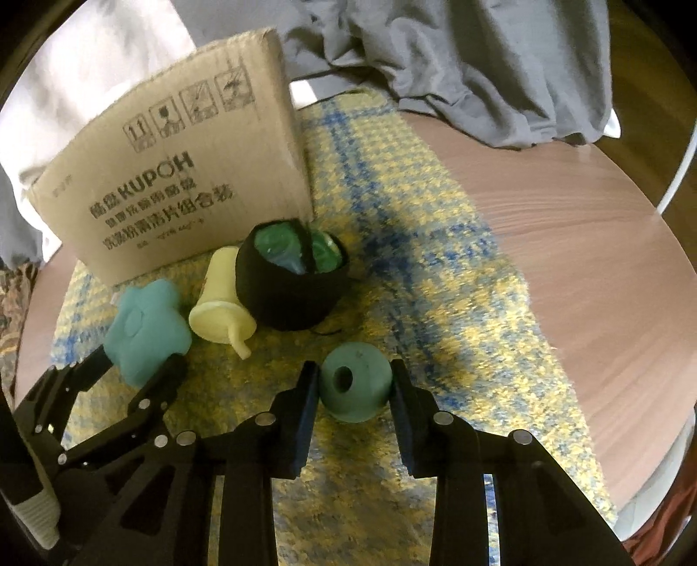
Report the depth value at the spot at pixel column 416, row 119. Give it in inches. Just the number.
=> 12.2
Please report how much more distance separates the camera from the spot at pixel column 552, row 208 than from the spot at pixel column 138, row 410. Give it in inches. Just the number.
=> 4.5
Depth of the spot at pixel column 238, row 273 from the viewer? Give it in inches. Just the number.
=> 5.2
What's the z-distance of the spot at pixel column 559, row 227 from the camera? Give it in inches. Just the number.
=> 7.6
